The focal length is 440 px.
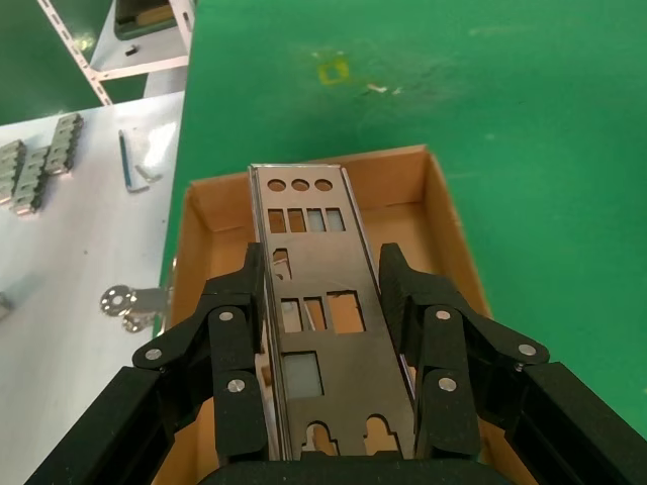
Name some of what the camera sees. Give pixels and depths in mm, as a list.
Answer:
- box [201, 207]: 335 mm
- plate [309, 223]: 190 mm

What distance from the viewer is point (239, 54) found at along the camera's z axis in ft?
1.648

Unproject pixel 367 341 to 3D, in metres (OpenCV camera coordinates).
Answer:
(0.015, 0.034, 0.151)

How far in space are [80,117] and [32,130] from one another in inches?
3.20

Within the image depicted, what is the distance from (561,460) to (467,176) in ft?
0.969

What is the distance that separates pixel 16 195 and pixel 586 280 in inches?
25.33

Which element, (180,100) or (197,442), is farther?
(180,100)

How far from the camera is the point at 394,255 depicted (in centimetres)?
16.0

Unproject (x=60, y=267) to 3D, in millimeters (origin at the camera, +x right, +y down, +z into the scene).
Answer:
(-313, 30, 499)

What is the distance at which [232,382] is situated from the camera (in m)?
0.095

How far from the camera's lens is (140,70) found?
4.340ft

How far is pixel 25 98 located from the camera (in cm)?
170.1

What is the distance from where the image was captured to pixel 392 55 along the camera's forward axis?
18.41 inches

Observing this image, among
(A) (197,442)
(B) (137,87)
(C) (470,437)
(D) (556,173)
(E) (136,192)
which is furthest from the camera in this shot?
(B) (137,87)

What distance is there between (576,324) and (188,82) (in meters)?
0.432

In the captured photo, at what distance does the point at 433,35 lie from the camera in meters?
0.478

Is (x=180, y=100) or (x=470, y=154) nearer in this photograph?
(x=470, y=154)

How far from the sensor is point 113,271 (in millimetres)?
487
